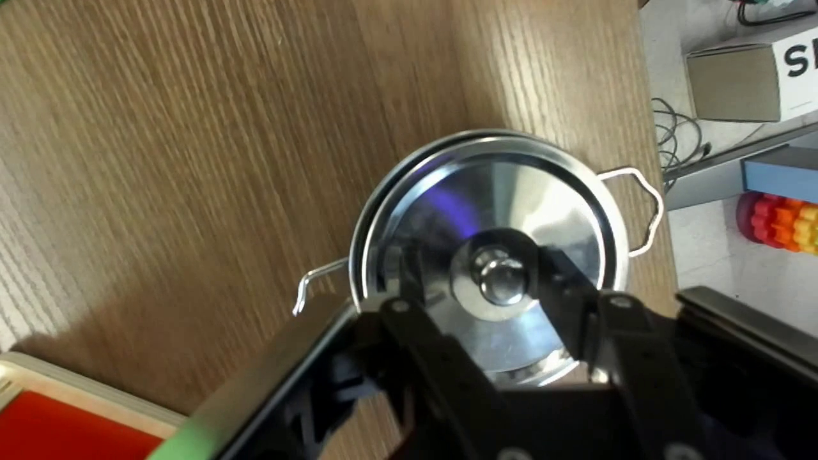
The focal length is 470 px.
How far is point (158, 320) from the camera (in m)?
0.198
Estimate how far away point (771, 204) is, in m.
0.943
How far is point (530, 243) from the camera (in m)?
0.168
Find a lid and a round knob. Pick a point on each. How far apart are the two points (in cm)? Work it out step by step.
Lid: pixel (487, 190), depth ≈ 16.9 cm
Round knob: pixel (501, 276), depth ≈ 16.1 cm
Offset across the image ≈ 3.1 cm
Depth offset = 16.9 - 16.1 = 0.8 cm
Total distance = √(offset across the image² + depth offset²) = √(3.1² + 0.8²) = 3.2 cm
